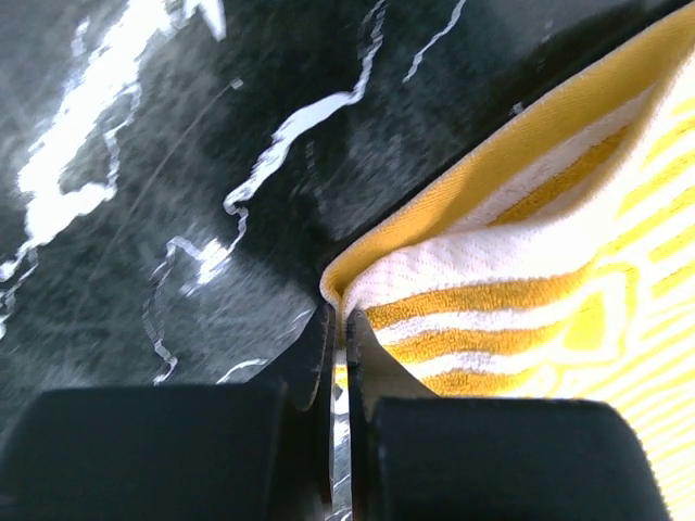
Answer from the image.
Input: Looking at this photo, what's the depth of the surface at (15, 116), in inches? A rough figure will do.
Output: I'd say 4 inches.
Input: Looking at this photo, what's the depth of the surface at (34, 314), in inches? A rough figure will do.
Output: I'd say 5 inches.
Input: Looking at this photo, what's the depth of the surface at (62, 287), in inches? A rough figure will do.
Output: I'd say 5 inches.
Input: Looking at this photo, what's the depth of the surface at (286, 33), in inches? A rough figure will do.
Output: I'd say 4 inches.
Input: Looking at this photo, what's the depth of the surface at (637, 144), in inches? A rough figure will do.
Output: I'd say 5 inches.
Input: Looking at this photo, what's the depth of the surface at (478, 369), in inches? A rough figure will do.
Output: I'd say 6 inches.
